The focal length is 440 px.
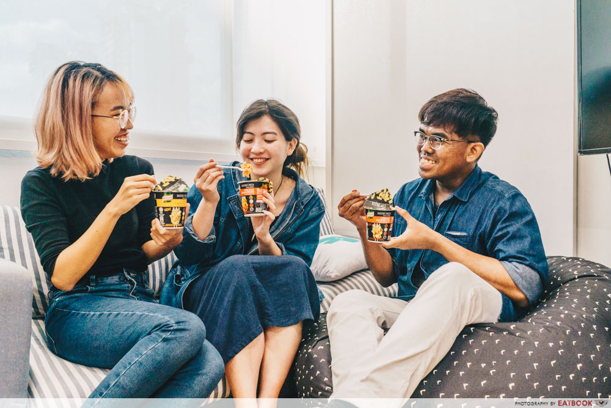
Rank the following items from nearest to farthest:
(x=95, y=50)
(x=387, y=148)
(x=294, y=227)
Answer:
(x=294, y=227) < (x=95, y=50) < (x=387, y=148)

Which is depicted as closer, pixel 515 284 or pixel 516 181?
pixel 515 284

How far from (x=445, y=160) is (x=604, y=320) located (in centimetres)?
67

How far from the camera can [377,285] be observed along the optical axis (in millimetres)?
2113

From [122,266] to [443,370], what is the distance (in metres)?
1.02

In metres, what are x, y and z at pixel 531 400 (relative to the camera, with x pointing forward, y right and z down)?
(1.10, 0.57, 0.49)

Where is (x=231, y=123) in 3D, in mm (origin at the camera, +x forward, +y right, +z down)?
(2537, -430, -467)

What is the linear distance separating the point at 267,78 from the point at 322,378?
76.7 inches

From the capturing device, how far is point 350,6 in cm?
271

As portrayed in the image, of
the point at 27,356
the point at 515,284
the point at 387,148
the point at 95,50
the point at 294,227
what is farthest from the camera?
the point at 387,148

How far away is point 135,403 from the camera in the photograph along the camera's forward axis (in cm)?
105

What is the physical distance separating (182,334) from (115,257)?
1.44 ft

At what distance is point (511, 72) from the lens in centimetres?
206

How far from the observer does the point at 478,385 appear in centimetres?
112

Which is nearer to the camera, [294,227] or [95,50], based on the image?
[294,227]

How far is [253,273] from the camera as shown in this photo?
137cm

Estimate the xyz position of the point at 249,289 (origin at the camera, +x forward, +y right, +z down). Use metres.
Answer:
(1.35, -0.17, 0.26)

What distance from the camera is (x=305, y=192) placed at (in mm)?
1729

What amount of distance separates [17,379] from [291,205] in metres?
1.00

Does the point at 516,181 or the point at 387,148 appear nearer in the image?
the point at 516,181

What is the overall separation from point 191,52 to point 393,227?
151 cm

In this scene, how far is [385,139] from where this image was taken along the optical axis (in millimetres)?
2566

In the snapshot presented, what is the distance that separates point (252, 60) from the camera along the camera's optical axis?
262 cm
